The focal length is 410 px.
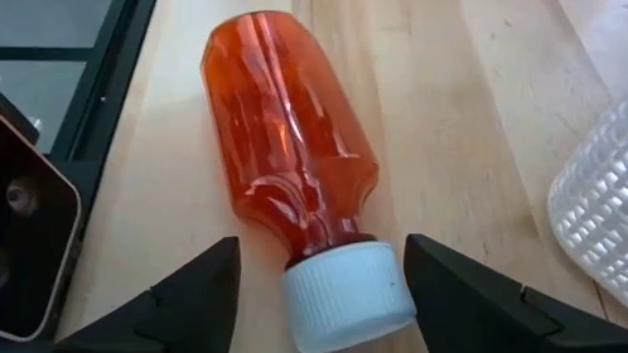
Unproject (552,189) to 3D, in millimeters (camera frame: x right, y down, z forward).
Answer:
(72, 4, 128)

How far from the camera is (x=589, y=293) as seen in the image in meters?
0.12

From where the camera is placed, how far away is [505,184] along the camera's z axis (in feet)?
0.46

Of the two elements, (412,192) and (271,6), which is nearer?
(412,192)

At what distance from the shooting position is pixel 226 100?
12.0 cm

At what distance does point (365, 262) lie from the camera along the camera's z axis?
0.303ft

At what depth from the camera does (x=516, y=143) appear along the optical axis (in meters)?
0.15

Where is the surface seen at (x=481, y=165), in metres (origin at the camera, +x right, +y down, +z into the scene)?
(0.057, -0.004, 0.145)

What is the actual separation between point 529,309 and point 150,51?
0.534 ft

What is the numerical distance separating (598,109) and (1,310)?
199mm

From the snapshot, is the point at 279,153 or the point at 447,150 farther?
the point at 447,150

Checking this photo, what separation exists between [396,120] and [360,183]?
0.179 ft

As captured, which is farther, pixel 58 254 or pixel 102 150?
pixel 102 150

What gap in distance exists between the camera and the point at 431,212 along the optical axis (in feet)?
0.44

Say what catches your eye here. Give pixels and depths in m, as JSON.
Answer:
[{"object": "orange bottle", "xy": [289, 141], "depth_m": 0.108}]

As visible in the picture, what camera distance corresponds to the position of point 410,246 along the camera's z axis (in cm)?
11.4

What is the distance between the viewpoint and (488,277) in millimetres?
83

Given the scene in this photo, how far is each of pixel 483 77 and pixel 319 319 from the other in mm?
125
